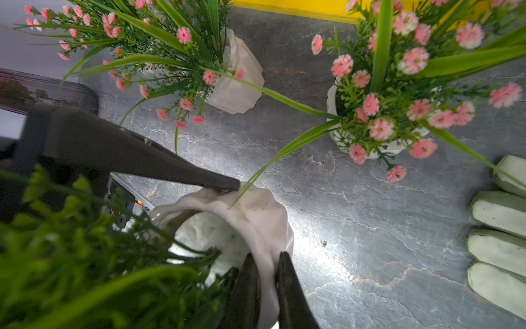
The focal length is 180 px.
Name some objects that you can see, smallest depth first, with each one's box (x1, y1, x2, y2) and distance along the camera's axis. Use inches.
1. pink flower plant: [410, 138, 438, 159], 3.6 in
2. pink flower plant: [331, 54, 353, 78], 3.8 in
3. pink flower plant: [387, 166, 407, 183], 4.1 in
4. pink flower plant: [349, 144, 367, 165], 4.2 in
5. pink flower plant: [352, 70, 371, 88], 4.5 in
6. pink flower plant: [177, 27, 192, 44], 5.8 in
7. white flower pot: [205, 29, 265, 114], 9.5 in

